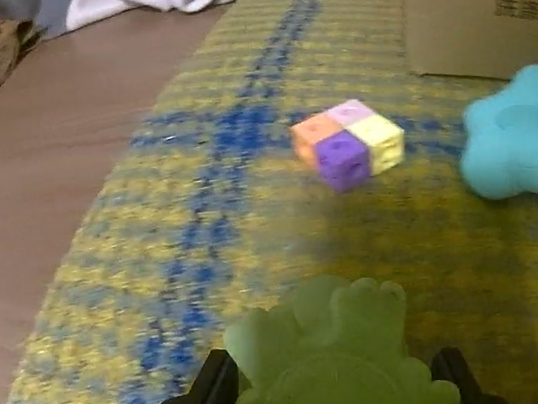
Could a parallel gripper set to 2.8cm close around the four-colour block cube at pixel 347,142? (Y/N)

N

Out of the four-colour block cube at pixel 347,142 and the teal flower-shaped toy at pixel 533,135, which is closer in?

the teal flower-shaped toy

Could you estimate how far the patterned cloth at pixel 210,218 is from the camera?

roughly 20.4cm

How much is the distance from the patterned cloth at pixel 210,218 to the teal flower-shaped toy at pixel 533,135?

roughly 15.5cm

